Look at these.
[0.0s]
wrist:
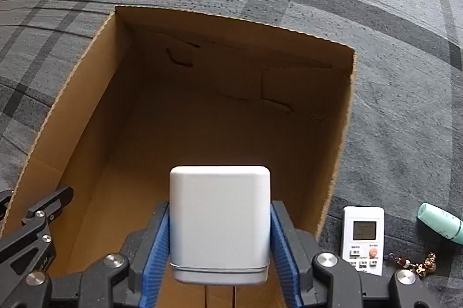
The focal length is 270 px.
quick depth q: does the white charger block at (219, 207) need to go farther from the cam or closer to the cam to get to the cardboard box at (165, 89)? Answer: farther
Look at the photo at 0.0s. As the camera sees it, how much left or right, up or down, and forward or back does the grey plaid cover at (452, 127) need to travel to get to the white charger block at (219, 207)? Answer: 30.2 cm left, 4.1 cm down, 15.9 cm back
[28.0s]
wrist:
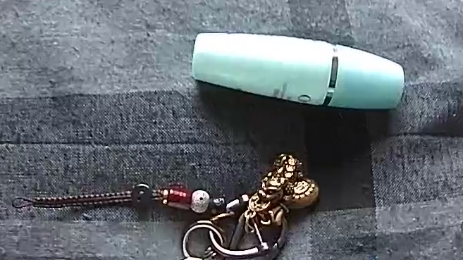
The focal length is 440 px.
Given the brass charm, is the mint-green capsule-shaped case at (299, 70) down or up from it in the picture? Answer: up
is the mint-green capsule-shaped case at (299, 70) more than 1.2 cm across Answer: yes
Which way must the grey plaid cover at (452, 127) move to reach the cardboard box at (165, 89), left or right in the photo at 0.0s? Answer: left
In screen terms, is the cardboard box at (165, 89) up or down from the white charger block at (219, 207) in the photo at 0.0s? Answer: up
